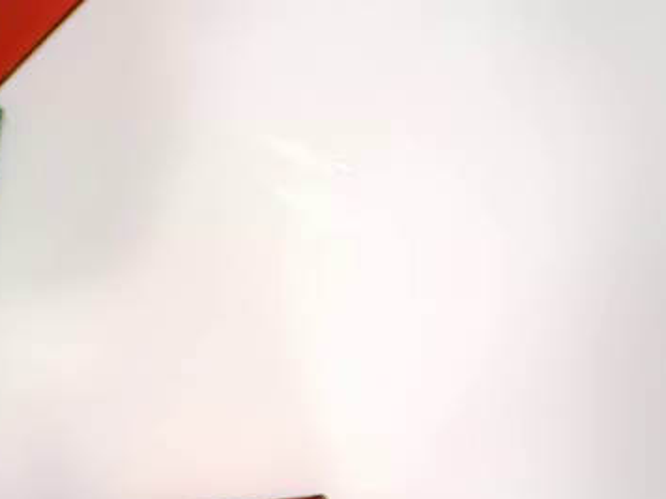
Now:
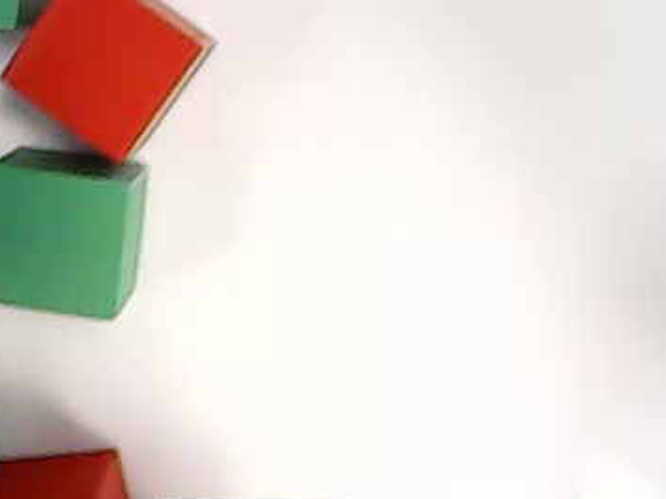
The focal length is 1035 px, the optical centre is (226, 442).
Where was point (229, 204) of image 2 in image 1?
[123, 176]
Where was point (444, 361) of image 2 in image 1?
[433, 466]
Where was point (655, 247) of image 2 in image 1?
out of view
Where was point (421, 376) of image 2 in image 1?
[394, 485]
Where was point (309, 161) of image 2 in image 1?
[275, 119]
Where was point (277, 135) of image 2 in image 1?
[228, 66]
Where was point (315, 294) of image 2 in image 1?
[247, 343]
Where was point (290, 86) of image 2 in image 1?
out of view
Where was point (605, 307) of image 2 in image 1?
out of view
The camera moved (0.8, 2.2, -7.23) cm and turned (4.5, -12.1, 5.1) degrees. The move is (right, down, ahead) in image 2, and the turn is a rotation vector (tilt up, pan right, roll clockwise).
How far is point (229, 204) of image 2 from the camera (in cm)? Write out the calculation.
Match in image 1: (123, 176)
Lens distortion: too large to triangulate
Depth by eye ≈ 16.7 cm
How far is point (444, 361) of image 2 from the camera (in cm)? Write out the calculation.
Match in image 1: (433, 466)
Lens distortion: small
Without the rotation = (433, 466) rotated by (-4.5, 12.1, -5.1) degrees = (681, 522)
Shift in x = 681 - 444 = 237 px
Pixels from centre = 681 - 226 = 455 px
Depth = (focal length × move right - pixels from centre × move ahead) / shift = (1035 × 0.8 - 455 × (-7.23)) / 237 = (828 - (-3289.65)) / 237 = 4117.65 / 237 = 17.4 cm
